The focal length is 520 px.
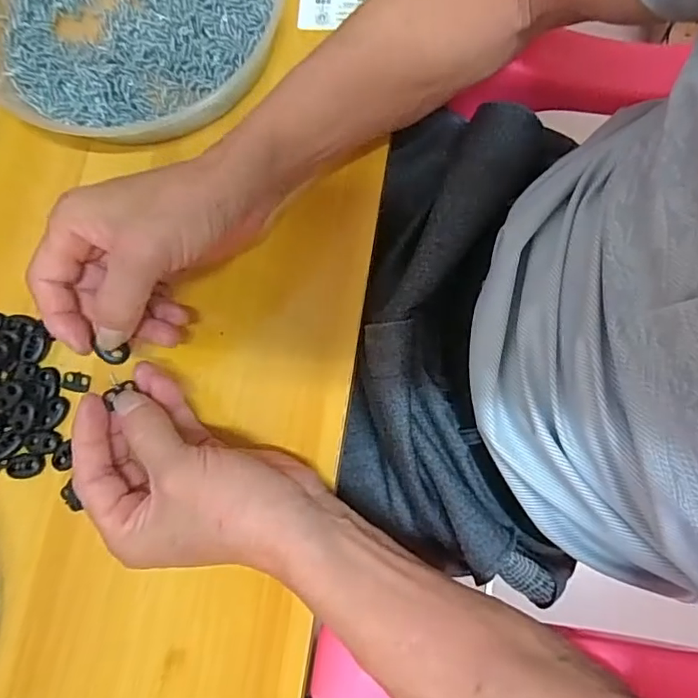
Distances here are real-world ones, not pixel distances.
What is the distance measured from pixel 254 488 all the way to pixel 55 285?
0.503ft

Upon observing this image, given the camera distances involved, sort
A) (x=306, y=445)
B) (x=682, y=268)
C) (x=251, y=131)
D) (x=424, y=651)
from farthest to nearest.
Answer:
(x=306, y=445)
(x=251, y=131)
(x=424, y=651)
(x=682, y=268)

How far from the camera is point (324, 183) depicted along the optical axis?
0.371 metres

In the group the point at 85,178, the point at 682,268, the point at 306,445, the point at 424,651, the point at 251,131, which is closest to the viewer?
the point at 682,268

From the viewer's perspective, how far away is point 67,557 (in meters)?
0.355

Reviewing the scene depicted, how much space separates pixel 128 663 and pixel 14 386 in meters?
0.181

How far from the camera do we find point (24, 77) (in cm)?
39.9

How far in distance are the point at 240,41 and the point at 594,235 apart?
0.979 feet

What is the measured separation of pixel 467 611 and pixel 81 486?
209 millimetres

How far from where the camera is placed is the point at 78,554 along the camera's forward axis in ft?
1.166

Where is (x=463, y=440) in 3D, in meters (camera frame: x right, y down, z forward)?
(0.080, 0.062, 0.354)

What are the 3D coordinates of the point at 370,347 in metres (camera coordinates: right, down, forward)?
(0.015, -0.002, 0.335)

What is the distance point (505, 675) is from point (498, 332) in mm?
176

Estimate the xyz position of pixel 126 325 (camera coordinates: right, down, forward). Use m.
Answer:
(-0.116, -0.014, 0.295)

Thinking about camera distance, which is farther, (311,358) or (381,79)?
(311,358)

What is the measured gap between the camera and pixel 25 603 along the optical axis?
351 mm

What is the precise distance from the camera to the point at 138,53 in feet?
1.300

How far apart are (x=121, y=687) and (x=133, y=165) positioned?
1.100 ft

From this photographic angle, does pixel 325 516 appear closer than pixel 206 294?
Yes

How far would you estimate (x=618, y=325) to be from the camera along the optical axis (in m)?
0.239

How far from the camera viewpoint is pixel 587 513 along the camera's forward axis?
0.285 m

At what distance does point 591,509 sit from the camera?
28.2cm
